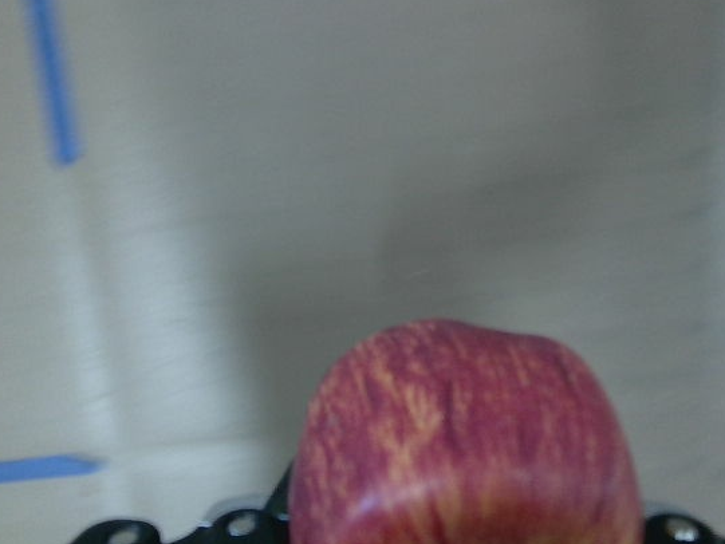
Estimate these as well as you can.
Pixel x=595, y=323 vs pixel x=434, y=452, which is nearer the lens? Use a full sentence. Answer: From the camera's viewpoint, the closer of pixel x=595, y=323 and pixel x=434, y=452 is pixel x=434, y=452.
Would pixel x=718, y=134 be more than 500 mm from the camera in this shot? Return a boolean. Answer: False
Please report the distance between the lens and pixel x=610, y=369. Use a full sentence. Answer: The distance between the camera and pixel x=610, y=369 comes out to 246 mm.
